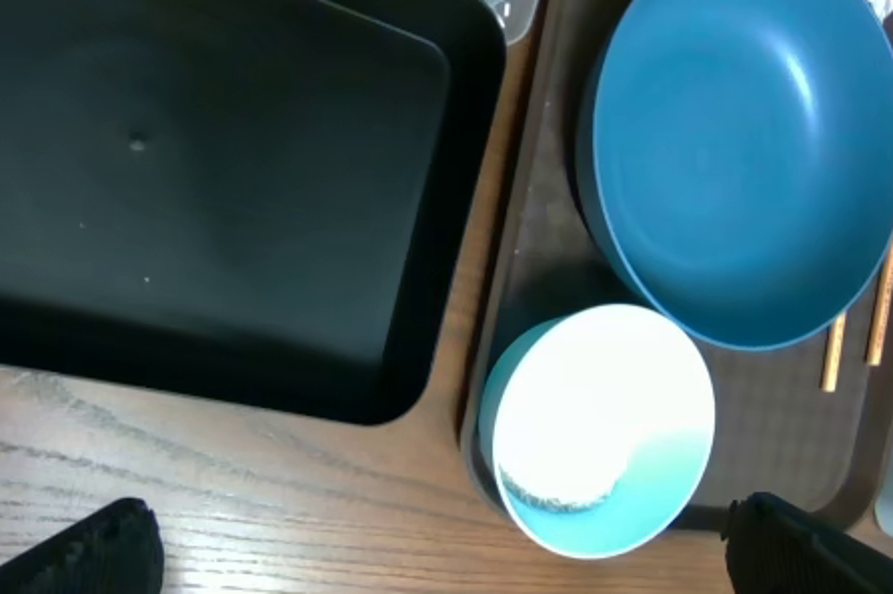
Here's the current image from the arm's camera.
the blue bowl @ x=743, y=139 lateral side relative to the gripper = right
the black tray @ x=143, y=133 forward separation from the gripper tips along the gripper's pointing direction (inches) = 7.8
L/R of the black tray @ x=143, y=133 w.r.t. gripper = left
gripper-frame vertical shift to the black tray @ x=143, y=133 (inches; count down as positive) = -0.7
